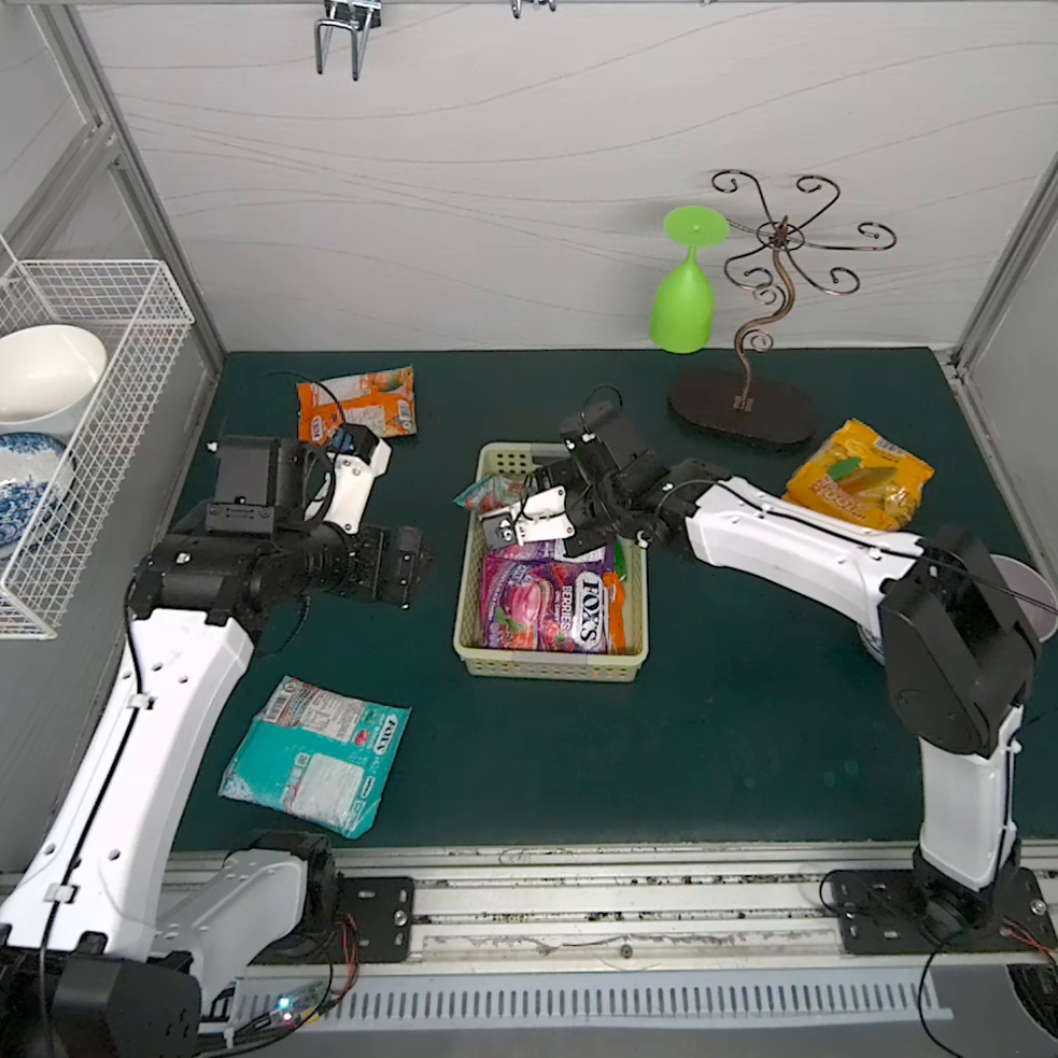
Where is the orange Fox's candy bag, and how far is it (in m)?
(382, 399), 1.163 m
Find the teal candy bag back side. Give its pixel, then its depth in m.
(322, 755), 0.830 m
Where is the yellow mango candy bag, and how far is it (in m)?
(858, 473), 1.049 m
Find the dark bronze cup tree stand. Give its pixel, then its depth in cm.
(775, 258), 95.9 cm
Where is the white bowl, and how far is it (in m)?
(37, 378), 0.730 m
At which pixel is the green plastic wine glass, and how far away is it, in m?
(680, 314), 0.979 m
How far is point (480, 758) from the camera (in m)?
0.870
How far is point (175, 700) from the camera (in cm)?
45.5
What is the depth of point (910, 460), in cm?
106.5
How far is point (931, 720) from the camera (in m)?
0.517
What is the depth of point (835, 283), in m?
0.863
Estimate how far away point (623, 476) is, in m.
0.705
